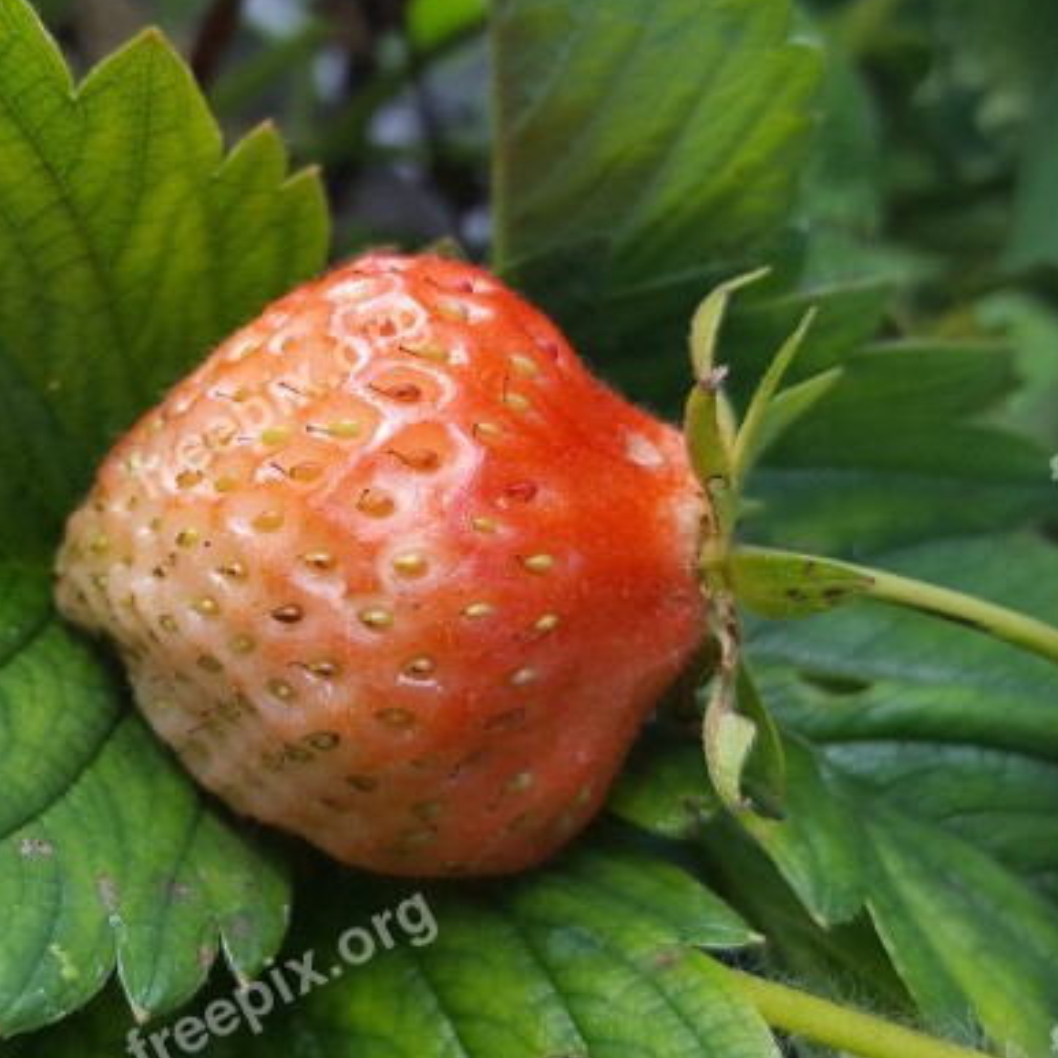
Q1. So how far is the strawberry stem at (963, 613) from the strawberry at (397, 572), in centimetres? Return JSON.
A1. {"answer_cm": 3.0}

Q2. So how far is the spot at (329, 679) from the spot at (61, 162), in centimetres? Return JSON.
A2. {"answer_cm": 3.1}

Q3. So how far is the spot at (403, 482) from the spot at (25, 698), in centimetres? Return JSON.
A3. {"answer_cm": 2.4}

